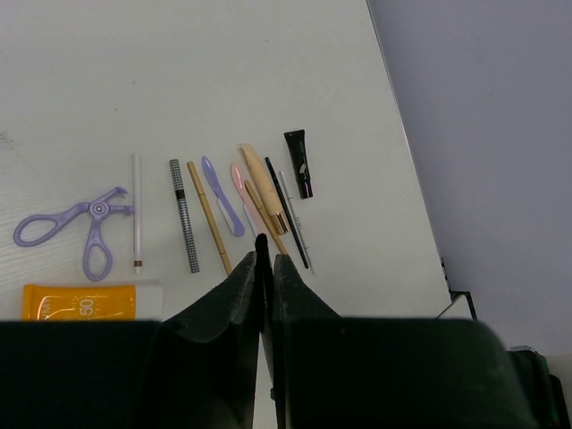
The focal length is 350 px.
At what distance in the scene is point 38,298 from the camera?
0.296m

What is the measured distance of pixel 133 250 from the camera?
1.170ft

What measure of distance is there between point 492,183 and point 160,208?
574 mm

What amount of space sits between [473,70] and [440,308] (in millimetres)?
440

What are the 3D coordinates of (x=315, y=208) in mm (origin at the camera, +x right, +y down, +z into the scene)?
(47, -17, 511)

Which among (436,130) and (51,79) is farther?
(436,130)

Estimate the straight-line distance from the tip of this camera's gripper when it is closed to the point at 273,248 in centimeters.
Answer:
31.0

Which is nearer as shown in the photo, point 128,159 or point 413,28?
point 128,159

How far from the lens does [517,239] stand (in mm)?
624

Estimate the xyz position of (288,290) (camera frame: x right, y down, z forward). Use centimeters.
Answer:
(0.2, 2.0, 10.0)

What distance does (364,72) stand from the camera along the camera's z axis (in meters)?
0.620

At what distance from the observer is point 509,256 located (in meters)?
0.640

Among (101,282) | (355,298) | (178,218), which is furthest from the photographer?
(355,298)

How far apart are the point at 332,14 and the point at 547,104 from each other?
1.220 feet

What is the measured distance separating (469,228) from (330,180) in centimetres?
33.7

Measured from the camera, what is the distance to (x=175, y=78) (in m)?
0.406

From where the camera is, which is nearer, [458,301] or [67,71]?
[67,71]

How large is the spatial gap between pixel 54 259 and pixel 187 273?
128 millimetres

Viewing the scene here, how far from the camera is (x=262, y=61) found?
486 millimetres

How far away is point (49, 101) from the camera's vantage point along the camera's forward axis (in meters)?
0.327

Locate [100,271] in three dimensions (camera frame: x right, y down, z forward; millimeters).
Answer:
(-176, 49, 335)

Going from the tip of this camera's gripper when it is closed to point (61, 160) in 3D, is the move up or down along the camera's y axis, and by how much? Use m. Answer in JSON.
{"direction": "up", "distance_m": 0.074}

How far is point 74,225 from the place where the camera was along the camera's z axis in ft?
1.074

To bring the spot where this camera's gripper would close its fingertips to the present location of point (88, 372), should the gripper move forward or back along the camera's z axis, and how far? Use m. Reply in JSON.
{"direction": "back", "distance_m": 0.119}

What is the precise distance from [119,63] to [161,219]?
0.173 metres

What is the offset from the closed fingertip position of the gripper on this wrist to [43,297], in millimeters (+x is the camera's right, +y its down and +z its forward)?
(-201, 50, 149)

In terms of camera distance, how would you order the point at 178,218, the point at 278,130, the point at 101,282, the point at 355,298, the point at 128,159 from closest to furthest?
the point at 101,282 → the point at 128,159 → the point at 178,218 → the point at 278,130 → the point at 355,298
